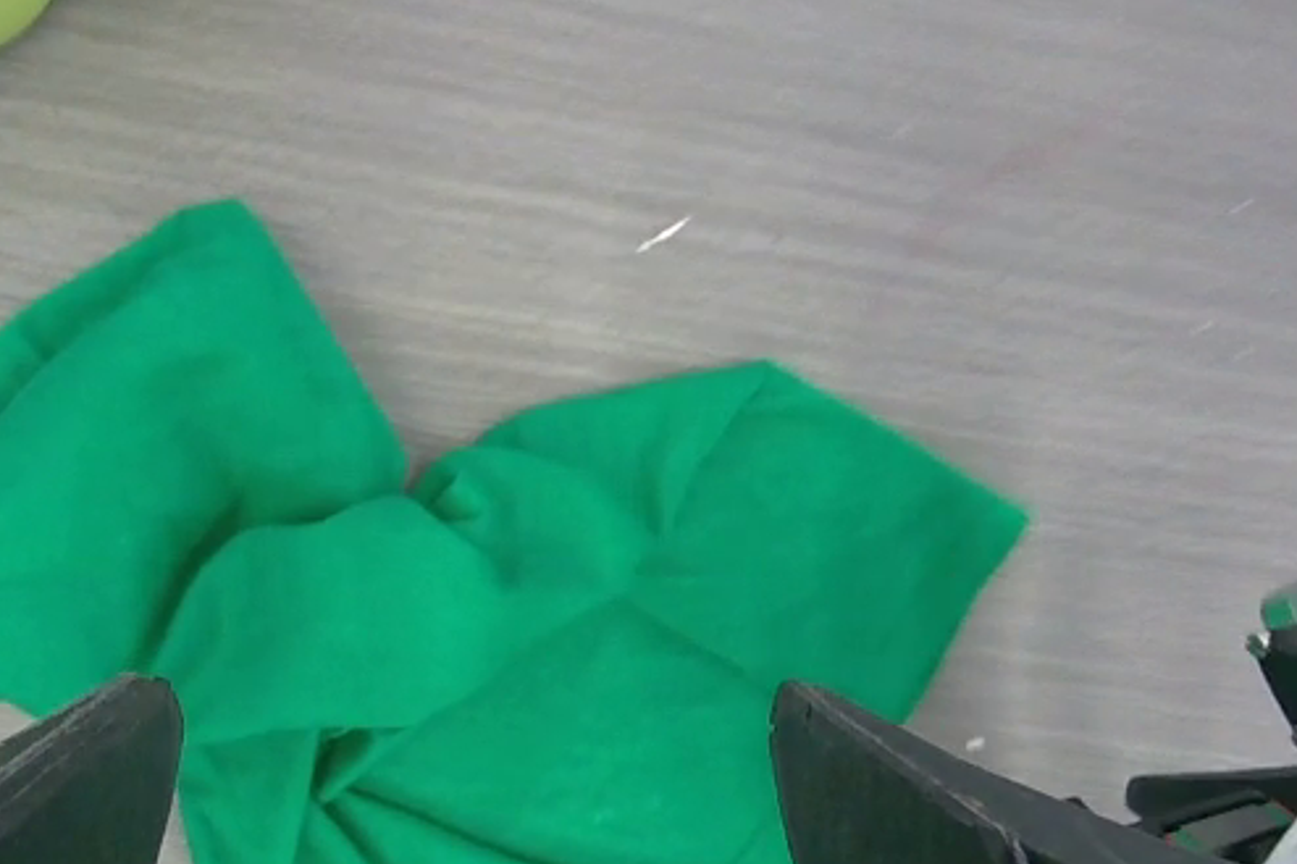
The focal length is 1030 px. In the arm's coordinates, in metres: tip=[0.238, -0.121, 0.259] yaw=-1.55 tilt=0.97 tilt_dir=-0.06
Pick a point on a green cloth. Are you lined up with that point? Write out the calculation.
Green cloth: at (211, 537)
Spot straight below the gripper: (412, 689)
Gap right in the picture ≈ -0.066 m
Gap up in the picture ≈ 0.050 m
Picture right, in the arm's axes = (cos(yaw), sin(yaw)) = (cos(-1.55), sin(-1.55)) = (0.021, -1.000)
Picture up, in the arm's axes = (-sin(yaw), cos(yaw)) = (1.000, 0.021)
Move = gap right × picture right + gap up × picture up = -0.066 × (0.021, -1.000) + 0.050 × (1.000, 0.021) = (0.049, 0.067) m
Goal = tip + move = (0.238, -0.121) + (0.049, 0.067) = (0.287, -0.054) m
Length of the move = √(0.049² + 0.067²) = 0.083 m
Lined up (within 0.02 m)? 0.083 ≥ 0.02, so no
